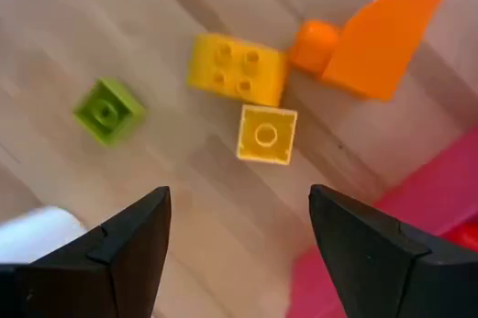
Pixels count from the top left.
<question>When the larger yellow brick near x=234, y=70 is pulled away from the green brick near x=109, y=109, which side of the larger yellow brick near x=234, y=70 goes first, right or left?
Options: left | right</question>
<answer>right</answer>
<question>If a curtain were drawn across the photo starting from the left edge, would the green brick near x=109, y=109 be hidden before the centre is?
Options: no | yes</question>
<answer>yes</answer>
